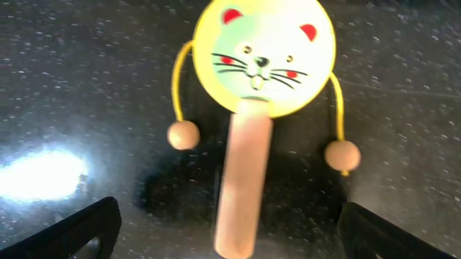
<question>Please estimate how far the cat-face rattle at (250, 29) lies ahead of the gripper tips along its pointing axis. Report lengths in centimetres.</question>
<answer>0.7 centimetres more.</answer>
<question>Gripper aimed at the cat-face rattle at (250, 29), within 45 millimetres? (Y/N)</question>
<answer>N</answer>
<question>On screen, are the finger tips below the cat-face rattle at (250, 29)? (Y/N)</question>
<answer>Y.</answer>
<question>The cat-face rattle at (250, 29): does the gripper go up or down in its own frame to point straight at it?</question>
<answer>Move the gripper up.</answer>
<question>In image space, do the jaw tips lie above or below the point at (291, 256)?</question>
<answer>In the picture, the jaw tips are above the point at (291, 256).</answer>
